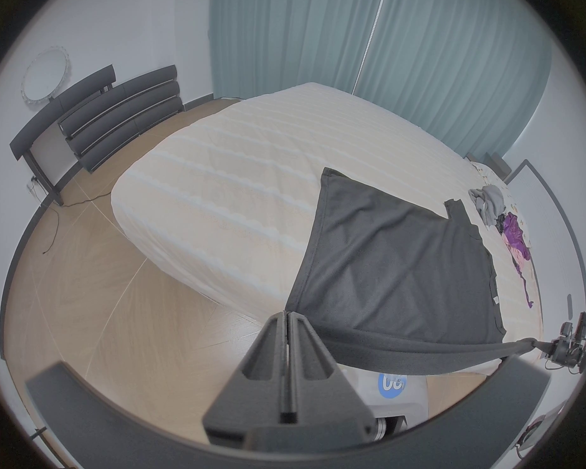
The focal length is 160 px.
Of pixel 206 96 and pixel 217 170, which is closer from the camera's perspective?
pixel 217 170

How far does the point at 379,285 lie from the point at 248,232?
214 mm

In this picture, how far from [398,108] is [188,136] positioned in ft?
5.53

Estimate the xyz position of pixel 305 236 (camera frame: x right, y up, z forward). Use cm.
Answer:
(2.0, -0.3, 25.2)

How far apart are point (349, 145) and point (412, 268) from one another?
37.2 centimetres

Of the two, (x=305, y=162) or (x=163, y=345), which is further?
(x=163, y=345)

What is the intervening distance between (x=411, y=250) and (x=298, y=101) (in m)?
0.74

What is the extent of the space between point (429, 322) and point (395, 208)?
0.23 m

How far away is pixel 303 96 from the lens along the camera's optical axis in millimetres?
673

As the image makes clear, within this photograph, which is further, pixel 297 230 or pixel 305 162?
pixel 305 162

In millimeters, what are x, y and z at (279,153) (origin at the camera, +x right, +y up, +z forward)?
(-31, 186, 351)

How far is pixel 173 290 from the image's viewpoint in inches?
20.85

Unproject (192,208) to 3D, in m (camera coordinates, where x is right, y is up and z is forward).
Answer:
(-0.166, 0.043, 0.242)

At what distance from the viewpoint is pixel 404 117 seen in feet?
3.67

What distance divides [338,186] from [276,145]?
0.617ft

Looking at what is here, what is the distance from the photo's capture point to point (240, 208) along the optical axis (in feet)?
0.84

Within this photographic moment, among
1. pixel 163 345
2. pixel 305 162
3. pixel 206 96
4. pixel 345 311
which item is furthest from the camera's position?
pixel 206 96

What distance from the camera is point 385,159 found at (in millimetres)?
434

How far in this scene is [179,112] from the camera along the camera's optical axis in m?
1.35

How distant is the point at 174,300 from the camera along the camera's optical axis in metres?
0.51

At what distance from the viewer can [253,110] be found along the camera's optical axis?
18.72 inches

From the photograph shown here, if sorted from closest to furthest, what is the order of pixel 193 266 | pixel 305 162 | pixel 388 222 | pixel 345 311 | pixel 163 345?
pixel 345 311 → pixel 193 266 → pixel 388 222 → pixel 305 162 → pixel 163 345

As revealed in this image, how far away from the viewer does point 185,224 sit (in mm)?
230
